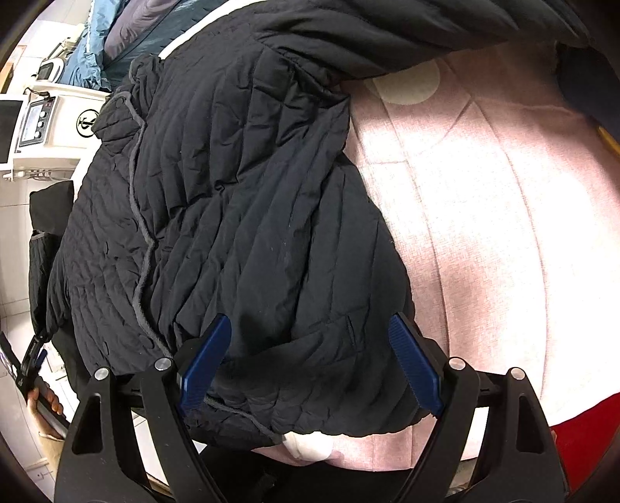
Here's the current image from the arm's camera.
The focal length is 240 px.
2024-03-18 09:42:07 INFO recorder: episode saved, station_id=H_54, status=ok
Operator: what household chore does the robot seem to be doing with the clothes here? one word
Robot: folding
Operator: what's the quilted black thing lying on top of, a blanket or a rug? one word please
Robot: blanket
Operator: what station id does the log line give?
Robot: H_54
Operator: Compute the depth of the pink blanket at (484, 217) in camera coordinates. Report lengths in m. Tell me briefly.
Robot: Roughly 0.118 meters from the viewpoint.
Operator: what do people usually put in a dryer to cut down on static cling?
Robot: a dryer sheet
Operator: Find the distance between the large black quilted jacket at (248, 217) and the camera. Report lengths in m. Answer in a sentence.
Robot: It's roughly 0.141 meters from the lens.
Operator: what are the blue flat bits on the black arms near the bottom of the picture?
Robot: gripper finger pads
